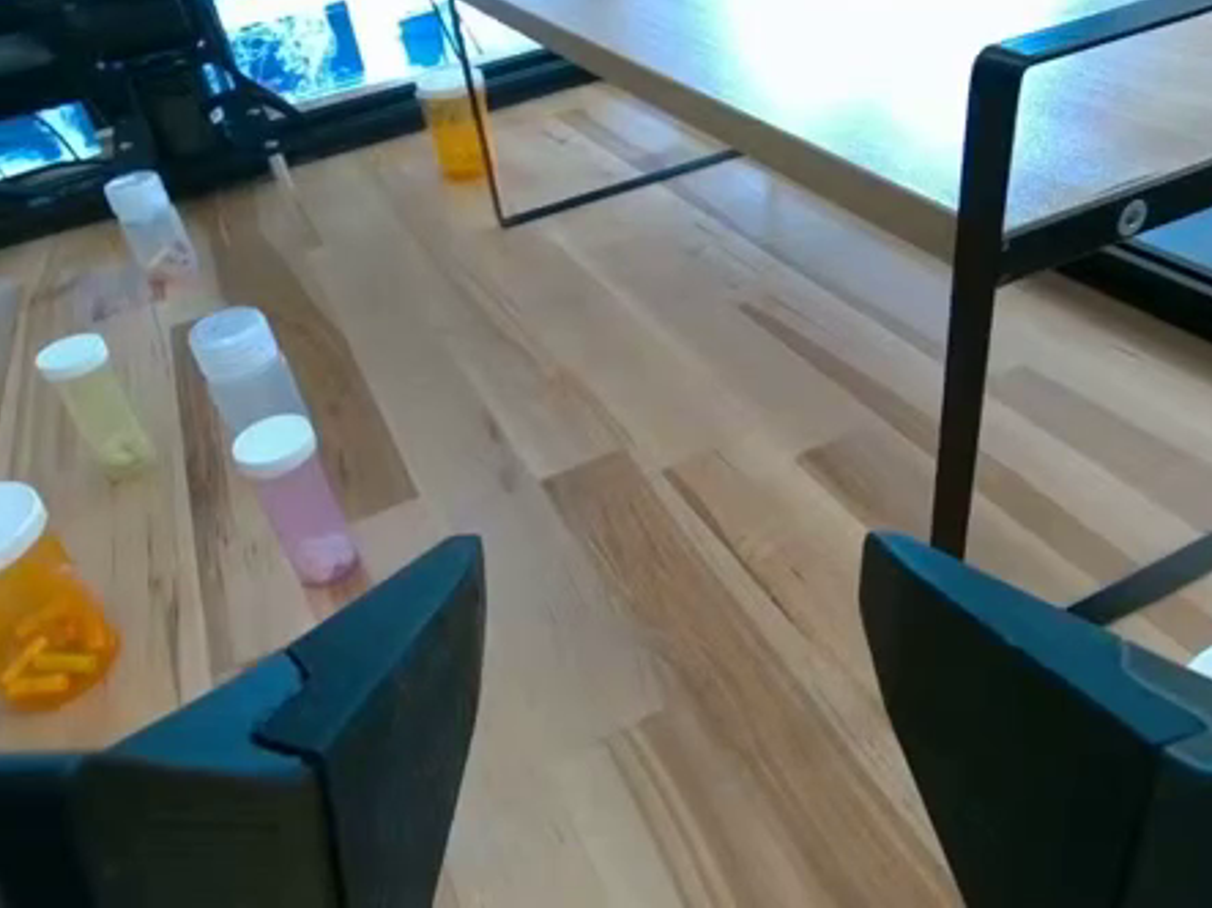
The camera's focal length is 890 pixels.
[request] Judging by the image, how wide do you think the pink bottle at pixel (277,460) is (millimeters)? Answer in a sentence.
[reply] Side to side, the width of the pink bottle at pixel (277,460) is about 23 millimeters.
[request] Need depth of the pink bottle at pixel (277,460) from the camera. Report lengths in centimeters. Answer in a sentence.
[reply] The pink bottle at pixel (277,460) lies at roughly 28.8 centimeters from the camera.
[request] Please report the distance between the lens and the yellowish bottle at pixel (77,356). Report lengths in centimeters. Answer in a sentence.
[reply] The camera is separated from the yellowish bottle at pixel (77,356) by 36.4 centimeters.
